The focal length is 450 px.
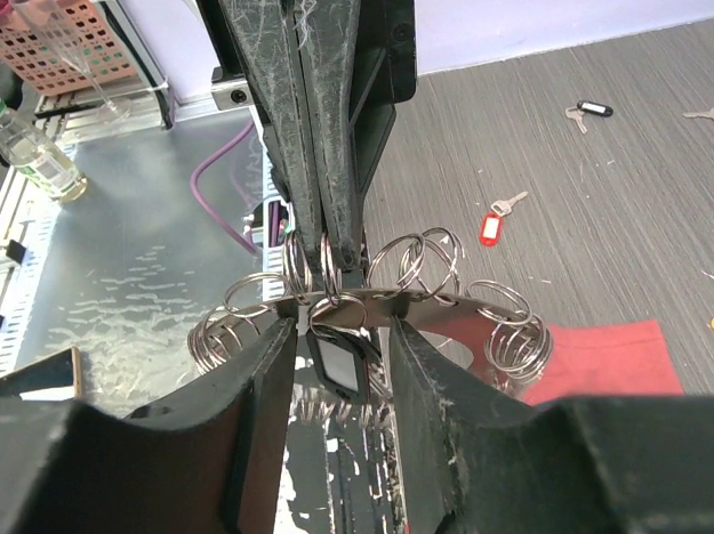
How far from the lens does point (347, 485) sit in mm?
438

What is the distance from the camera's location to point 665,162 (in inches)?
22.83

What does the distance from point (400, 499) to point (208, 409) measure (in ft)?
1.35

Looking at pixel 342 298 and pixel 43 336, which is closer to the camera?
pixel 342 298

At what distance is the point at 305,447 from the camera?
18.16 inches

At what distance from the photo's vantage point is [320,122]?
0.381 ft

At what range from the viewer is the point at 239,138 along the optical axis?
714mm

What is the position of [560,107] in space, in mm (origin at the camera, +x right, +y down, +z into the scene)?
(294, -230, 654)

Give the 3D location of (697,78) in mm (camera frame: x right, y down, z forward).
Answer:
(483, -268, 645)

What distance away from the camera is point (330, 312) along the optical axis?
0.14 metres

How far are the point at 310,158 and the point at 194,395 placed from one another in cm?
6.6

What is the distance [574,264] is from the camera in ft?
1.72

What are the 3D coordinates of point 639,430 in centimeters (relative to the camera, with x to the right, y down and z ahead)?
(2.1, 1.2, 3.3)

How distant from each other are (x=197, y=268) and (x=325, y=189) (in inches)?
20.54

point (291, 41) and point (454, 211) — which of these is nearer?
point (291, 41)

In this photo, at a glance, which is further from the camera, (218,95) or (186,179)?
(186,179)

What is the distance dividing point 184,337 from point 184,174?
28.2 centimetres

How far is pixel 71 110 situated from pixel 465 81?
71.6 cm

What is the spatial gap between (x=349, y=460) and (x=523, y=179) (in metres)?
0.41

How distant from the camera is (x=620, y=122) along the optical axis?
62.4cm

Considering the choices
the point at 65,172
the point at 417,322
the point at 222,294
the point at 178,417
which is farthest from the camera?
the point at 65,172

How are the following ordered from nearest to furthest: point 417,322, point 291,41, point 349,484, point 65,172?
point 291,41 → point 417,322 → point 349,484 → point 65,172

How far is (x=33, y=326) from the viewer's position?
587mm
